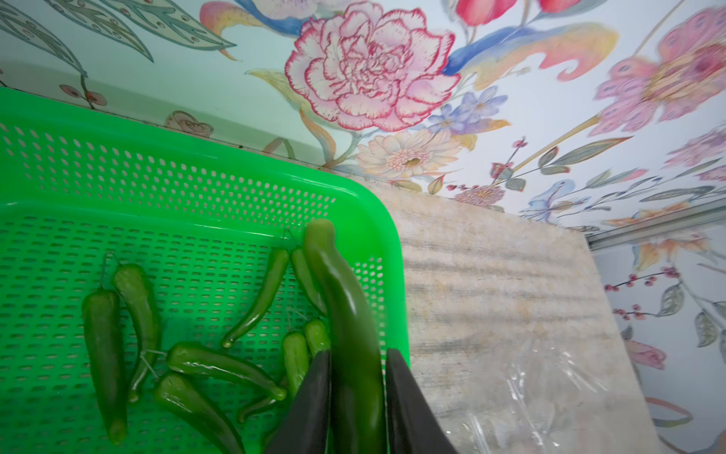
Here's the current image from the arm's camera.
Q: Which is the more distant of point 514,395 and point 292,298?
A: Looking at point 514,395 and point 292,298, the one further back is point 514,395.
Q: What is the true 3D distance from point 654,80 to point 386,321?
A: Going straight from point 654,80 to point 386,321 covers 345 mm.
Q: Any idea how far point 514,395 is from point 620,277?
A: Straight-line distance, point 514,395 to point 620,277: 510 mm.
Q: Please tell me the depth of point 348,43 as seen from the camera.
A: Looking through the camera, point 348,43 is about 211 mm away.
Q: which is nearer, point 654,80 or point 638,28
A: Comparing point 654,80 and point 638,28, the smaller distance from the camera belongs to point 638,28.
